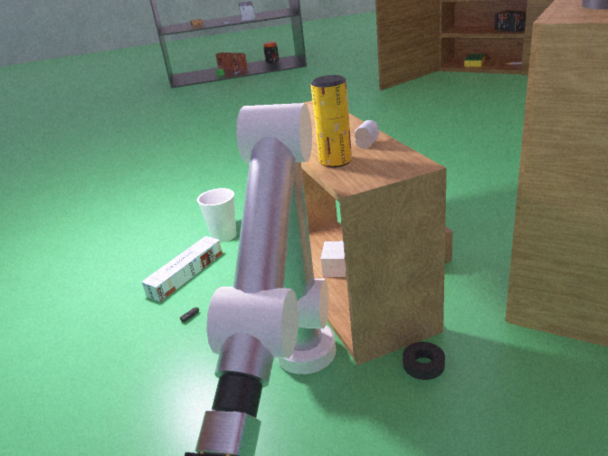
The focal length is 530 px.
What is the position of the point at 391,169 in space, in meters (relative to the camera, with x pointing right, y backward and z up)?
(0.133, -0.806, 0.089)

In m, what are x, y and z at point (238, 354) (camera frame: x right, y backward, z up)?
(-0.072, -0.585, -0.139)

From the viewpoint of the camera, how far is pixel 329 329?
0.934 metres

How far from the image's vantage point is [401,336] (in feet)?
2.980

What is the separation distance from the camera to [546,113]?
0.742 meters

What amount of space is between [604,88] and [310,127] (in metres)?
0.395

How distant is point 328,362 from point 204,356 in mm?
230

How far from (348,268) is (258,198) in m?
0.205

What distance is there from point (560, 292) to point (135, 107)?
2159 mm

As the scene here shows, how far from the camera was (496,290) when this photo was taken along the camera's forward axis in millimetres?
1028

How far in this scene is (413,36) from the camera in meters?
2.296

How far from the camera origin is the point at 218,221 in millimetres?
1278

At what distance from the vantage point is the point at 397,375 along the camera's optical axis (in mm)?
870

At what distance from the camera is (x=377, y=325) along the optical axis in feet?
2.874

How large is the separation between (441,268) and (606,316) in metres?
0.271

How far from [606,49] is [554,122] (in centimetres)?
11.3

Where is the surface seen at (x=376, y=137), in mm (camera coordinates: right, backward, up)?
(124, -898, 154)

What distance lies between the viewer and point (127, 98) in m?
2.683
